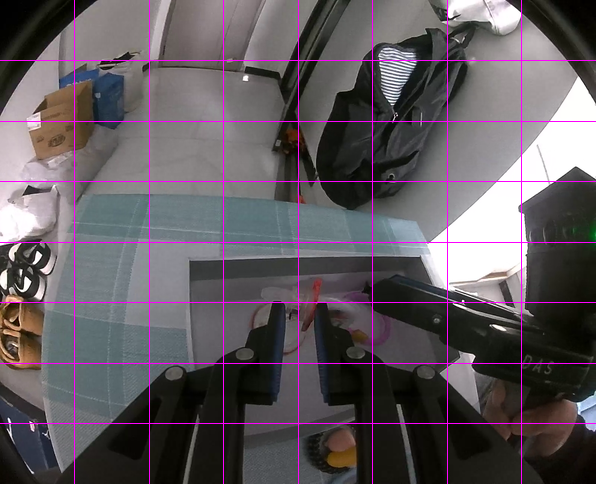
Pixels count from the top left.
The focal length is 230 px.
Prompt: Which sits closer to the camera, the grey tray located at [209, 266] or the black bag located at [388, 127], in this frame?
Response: grey tray

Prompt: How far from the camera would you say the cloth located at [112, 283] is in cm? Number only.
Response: 13.4

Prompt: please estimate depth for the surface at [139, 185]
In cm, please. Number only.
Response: 66.0

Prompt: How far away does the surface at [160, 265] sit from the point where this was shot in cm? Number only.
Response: 15.9

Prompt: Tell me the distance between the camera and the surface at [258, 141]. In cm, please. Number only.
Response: 102.8

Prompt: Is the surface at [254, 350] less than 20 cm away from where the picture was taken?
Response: yes

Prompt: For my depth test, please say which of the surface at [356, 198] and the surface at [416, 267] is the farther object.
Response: surface at [356, 198]

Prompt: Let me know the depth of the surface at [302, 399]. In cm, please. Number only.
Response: 14.2

